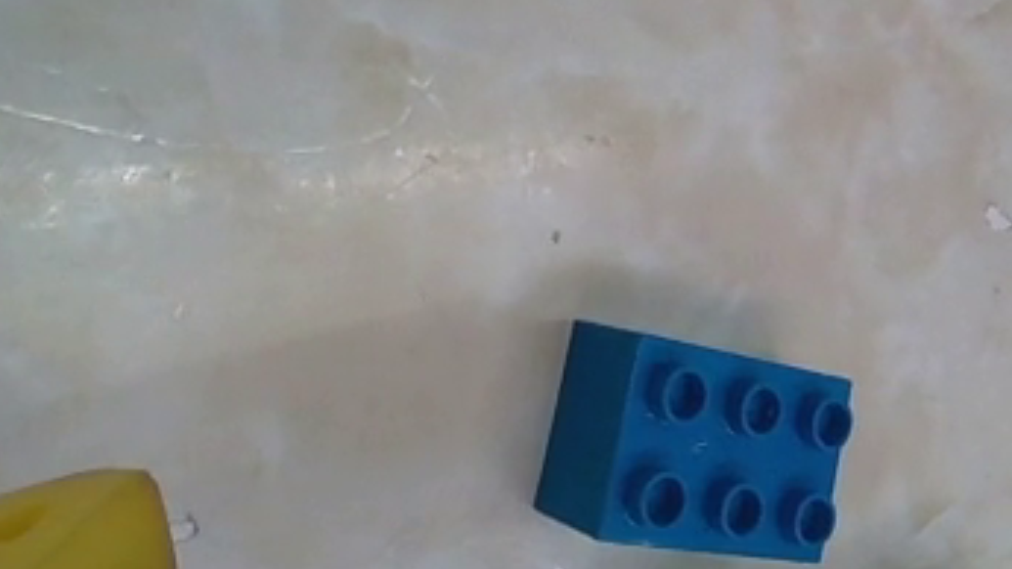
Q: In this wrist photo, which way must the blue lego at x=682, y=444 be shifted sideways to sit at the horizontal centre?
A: left
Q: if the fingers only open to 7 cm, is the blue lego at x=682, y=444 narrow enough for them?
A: yep
